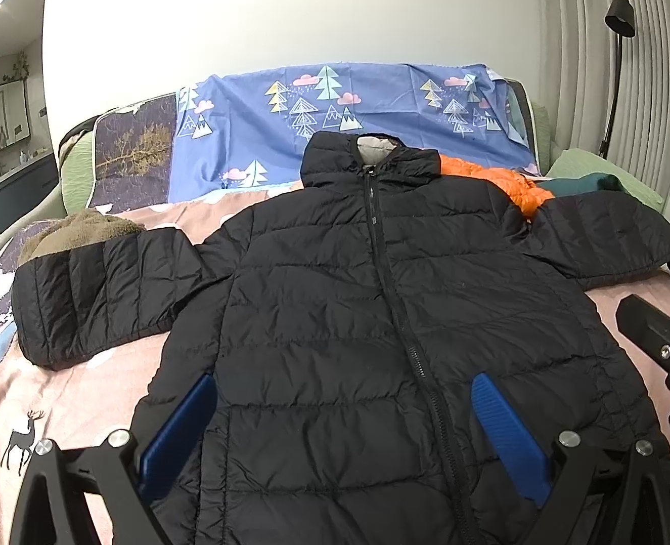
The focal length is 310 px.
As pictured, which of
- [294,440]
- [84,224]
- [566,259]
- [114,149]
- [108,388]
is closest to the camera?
[294,440]

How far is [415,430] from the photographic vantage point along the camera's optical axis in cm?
19.4

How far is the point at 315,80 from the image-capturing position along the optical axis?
3.409 feet

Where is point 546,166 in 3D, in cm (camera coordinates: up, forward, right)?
(51.8, 117.1, 99.9)

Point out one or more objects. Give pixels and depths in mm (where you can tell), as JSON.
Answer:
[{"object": "blue sheet", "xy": [344, 111], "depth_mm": 1062}, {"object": "black jacket", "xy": [374, 328], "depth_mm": 291}, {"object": "bed", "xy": [65, 409]}]

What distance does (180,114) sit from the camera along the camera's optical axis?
1027 mm

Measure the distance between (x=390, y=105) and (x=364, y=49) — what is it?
0.321 meters

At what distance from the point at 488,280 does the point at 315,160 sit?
1.052 feet

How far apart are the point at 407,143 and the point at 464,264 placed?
0.872 metres

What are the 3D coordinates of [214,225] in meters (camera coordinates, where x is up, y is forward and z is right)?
(0.120, 0.738, -0.303)

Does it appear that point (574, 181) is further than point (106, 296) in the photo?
Yes

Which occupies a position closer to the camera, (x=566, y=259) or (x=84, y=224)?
(x=566, y=259)

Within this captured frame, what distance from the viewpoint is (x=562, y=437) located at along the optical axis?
6.0 cm

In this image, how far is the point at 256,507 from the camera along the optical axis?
15.4cm

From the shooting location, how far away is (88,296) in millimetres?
330

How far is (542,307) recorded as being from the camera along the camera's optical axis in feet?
0.923

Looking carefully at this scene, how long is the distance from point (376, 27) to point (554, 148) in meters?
1.018

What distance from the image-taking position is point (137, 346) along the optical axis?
0.310 metres
